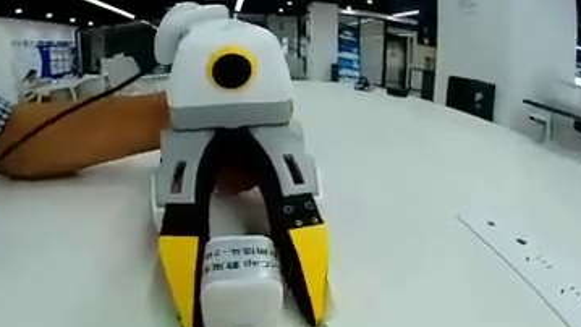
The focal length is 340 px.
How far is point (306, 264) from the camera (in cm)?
16.3
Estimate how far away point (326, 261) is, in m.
0.165
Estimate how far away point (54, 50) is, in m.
5.660
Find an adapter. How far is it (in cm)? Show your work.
Location: (241, 287)
Opposite edges: (201, 288), (282, 288)
Apparent span = 282 − 201 = 81 px
Physical span ≈ 3.4 cm
Depth = focal length × physical span / apparent span = 340 × 3.4 / 81 = 14.3 cm
